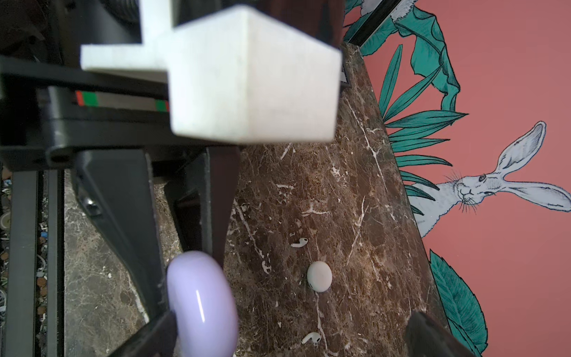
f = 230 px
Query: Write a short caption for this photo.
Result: Gripper above a brown marble surface
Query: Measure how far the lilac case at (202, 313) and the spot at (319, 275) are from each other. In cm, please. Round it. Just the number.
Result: 35
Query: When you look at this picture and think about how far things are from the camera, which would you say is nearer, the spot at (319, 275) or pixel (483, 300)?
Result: spot at (319, 275)
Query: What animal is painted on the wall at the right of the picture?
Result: It is a hare or rabbit with long ears.
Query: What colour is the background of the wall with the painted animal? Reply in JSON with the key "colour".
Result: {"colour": "pink"}
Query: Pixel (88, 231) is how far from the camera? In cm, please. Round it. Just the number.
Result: 29
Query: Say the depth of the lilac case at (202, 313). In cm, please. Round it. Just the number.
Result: 9
